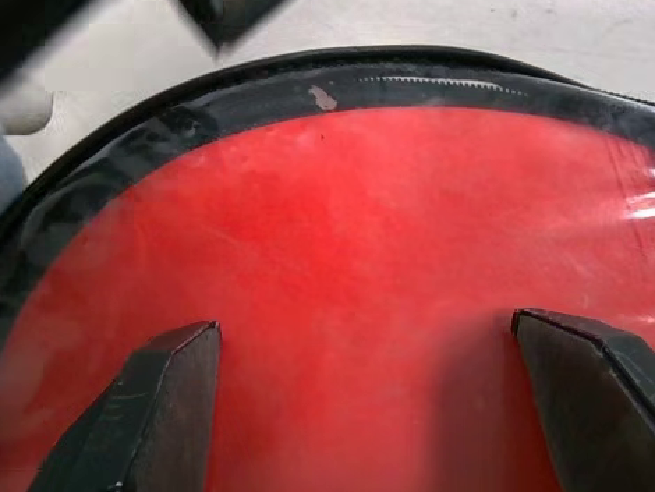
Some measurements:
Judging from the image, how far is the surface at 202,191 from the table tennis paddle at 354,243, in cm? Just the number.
3.6
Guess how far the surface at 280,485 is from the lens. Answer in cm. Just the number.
9.7
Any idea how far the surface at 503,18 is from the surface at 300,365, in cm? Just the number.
13.3
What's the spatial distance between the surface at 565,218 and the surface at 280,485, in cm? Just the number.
8.3
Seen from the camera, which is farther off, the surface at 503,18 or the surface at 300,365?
surface at 503,18
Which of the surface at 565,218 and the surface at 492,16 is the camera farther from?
surface at 492,16
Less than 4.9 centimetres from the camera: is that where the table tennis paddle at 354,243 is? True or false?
false
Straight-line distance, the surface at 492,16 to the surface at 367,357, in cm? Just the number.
12.5
